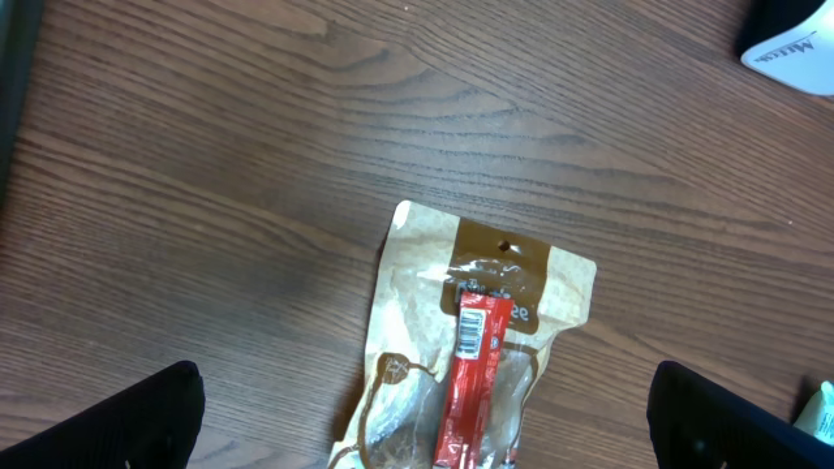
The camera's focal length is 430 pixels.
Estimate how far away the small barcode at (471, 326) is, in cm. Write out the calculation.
Actual size ≈ 3.3 cm
Edges: (468, 359), (473, 308)
Size in pixels = √((473 - 468)² + (359 - 308)²) = 51 px
Distance = focal length × actual size / size in pixels = 430 × 3.3 / 51 = 27.8 cm
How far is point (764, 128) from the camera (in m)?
0.316
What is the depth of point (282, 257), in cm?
27.5
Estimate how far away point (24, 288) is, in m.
0.253
